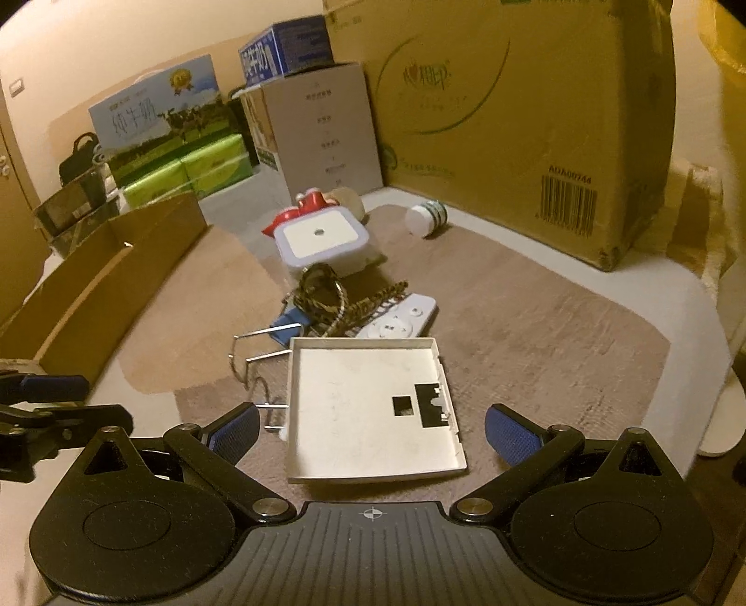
Question: How about the white tray at (373, 410), does it exceed 6 inches across? (yes/no)
Answer: No.

Question: Say which is more distant from the camera: the white tray at (373, 410) or the remote at (397, 321).
Answer: The remote.

